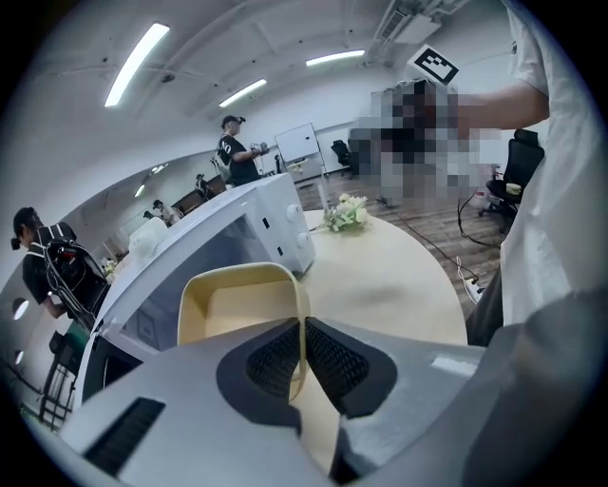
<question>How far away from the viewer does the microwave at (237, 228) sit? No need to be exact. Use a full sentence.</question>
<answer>The camera is separated from the microwave at (237, 228) by 32 cm.</answer>
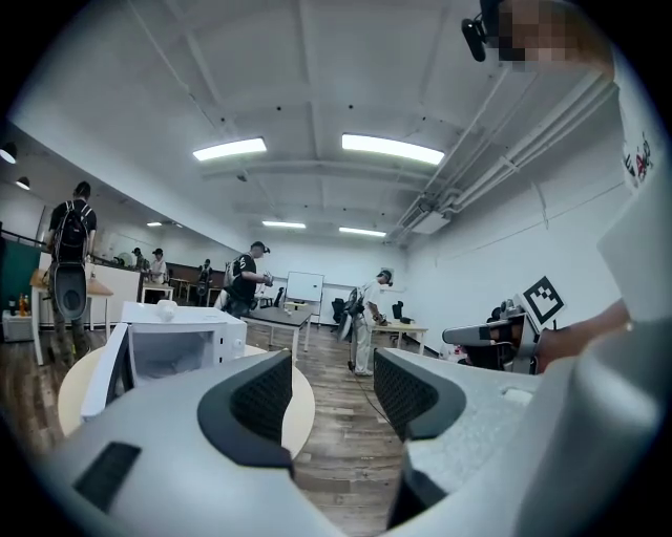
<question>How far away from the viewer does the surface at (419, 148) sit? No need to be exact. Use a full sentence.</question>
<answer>The camera is separated from the surface at (419, 148) by 143 cm.</answer>
